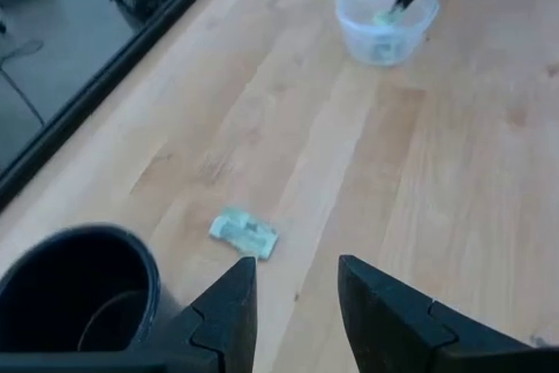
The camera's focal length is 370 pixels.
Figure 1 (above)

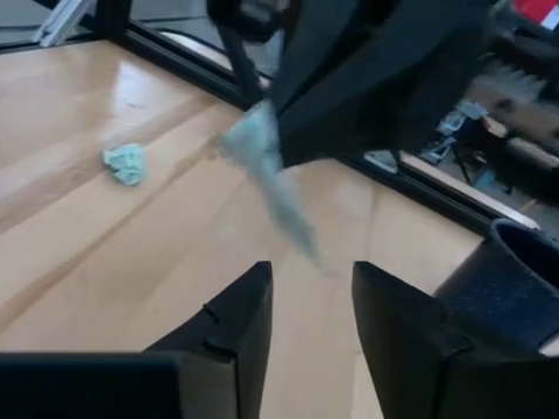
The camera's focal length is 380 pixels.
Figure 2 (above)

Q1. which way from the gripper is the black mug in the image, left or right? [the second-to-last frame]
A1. Left

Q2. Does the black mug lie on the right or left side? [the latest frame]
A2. Right

